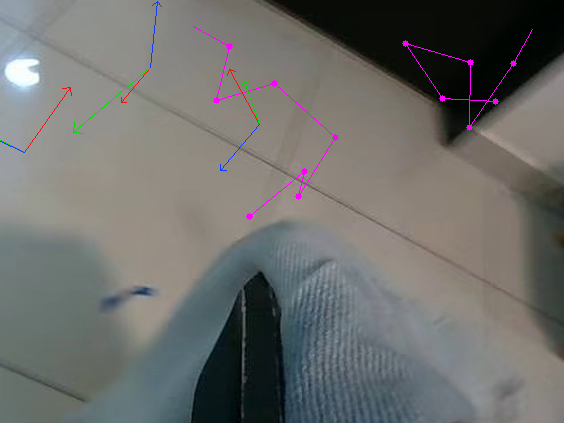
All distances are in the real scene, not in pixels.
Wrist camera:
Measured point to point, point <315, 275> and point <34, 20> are 114.3 centimeters apart.
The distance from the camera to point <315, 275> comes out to 9.1 centimeters.
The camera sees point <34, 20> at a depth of 100.8 centimeters.
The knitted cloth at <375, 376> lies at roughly 7.0 centimeters from the camera.
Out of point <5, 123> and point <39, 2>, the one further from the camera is point <39, 2>.
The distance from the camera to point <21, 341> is 75.4 centimeters.
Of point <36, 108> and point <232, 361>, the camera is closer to point <232, 361>.
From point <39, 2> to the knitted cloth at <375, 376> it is 120.7 centimeters.
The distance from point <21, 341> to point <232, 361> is 81.4 centimeters.
